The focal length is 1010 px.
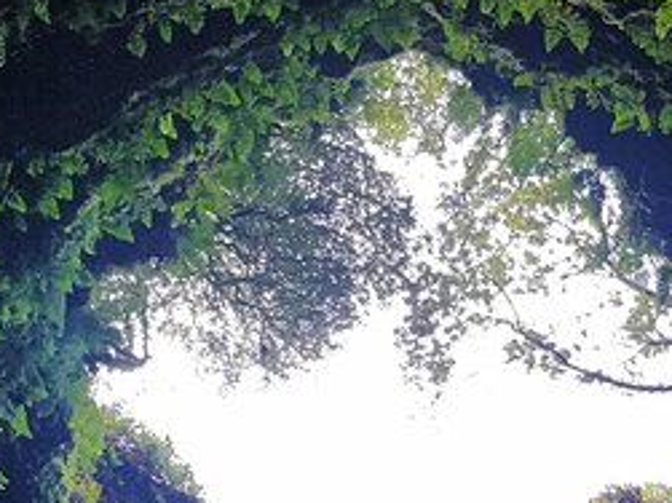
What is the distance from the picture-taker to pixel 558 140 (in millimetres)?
9428

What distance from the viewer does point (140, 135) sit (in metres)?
8.47

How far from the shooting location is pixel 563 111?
8.89 metres

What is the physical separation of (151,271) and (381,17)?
4698 mm

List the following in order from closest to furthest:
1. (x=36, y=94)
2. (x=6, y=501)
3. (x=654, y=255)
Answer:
(x=36, y=94) → (x=654, y=255) → (x=6, y=501)

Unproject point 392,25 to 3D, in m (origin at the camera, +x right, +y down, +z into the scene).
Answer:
(0.47, -1.79, 8.16)

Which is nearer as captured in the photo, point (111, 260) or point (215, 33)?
point (215, 33)

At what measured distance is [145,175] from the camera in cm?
907

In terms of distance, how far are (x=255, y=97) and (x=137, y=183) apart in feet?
4.14

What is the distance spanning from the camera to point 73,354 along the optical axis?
10.7 meters

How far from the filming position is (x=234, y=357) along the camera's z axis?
17.7 m

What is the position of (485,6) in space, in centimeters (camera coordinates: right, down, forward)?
(111, -180, 747)

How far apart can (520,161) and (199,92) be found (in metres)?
3.19

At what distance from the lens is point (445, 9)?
322 inches

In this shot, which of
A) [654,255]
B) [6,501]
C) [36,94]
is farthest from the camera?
[6,501]

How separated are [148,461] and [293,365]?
133 inches

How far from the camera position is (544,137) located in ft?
31.0

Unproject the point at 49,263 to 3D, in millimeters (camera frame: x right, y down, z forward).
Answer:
(-2416, 118, 9124)

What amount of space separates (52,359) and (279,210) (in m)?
6.14

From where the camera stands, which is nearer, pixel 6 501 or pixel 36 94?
pixel 36 94

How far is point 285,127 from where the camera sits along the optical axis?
970 centimetres

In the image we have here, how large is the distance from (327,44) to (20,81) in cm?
231

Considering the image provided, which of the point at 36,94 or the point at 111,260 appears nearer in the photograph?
the point at 36,94
